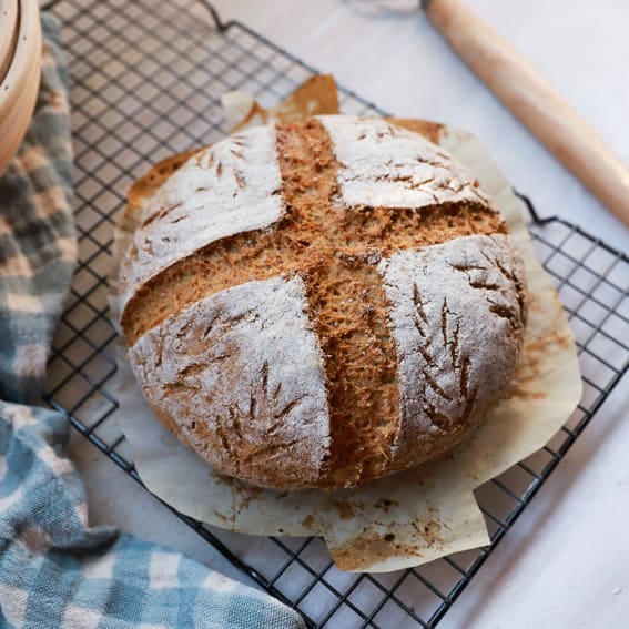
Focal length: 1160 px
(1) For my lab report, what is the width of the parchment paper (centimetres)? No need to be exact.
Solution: about 21 centimeters
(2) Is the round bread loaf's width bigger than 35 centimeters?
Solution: no
